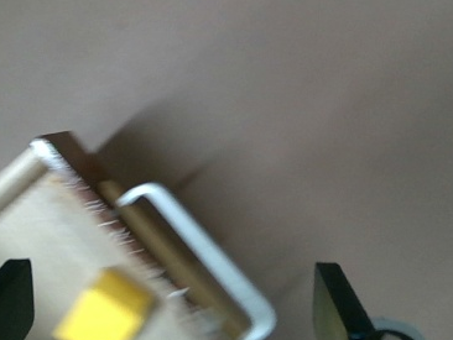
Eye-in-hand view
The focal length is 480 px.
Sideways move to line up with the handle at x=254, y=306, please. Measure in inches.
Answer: 2.0 inches to the right
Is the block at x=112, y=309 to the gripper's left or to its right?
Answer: Left
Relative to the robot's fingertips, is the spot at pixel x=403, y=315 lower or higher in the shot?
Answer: Lower
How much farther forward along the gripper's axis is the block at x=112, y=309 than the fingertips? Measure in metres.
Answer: 0.217 metres
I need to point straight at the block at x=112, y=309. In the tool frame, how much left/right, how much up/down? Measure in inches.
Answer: 2.7 inches to the left, then 5.5 inches down
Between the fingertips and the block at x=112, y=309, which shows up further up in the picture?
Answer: The fingertips
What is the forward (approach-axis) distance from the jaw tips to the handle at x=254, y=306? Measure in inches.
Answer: 8.7 inches
